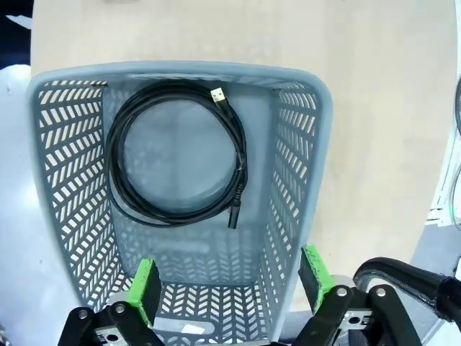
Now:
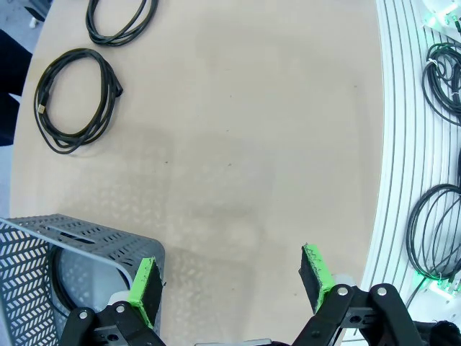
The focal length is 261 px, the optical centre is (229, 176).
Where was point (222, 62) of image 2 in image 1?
out of view
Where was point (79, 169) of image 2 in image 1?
[148, 13]
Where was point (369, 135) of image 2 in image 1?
[446, 0]
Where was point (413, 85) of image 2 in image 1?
out of view
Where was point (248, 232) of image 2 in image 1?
[367, 71]
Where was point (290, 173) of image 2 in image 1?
[396, 17]
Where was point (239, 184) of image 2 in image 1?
[355, 20]
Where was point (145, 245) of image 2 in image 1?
[270, 84]
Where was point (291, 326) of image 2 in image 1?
[399, 179]
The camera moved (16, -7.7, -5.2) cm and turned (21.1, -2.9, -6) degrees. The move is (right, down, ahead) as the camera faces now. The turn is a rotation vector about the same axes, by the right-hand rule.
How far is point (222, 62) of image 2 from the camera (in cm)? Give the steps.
In image 1: out of view, so can't triangulate
Estimated depth ≈ 32.9 cm
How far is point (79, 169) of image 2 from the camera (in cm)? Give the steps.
In image 1: (148, 13)
Lens distortion: too large to triangulate
Estimated depth ≈ 34.0 cm
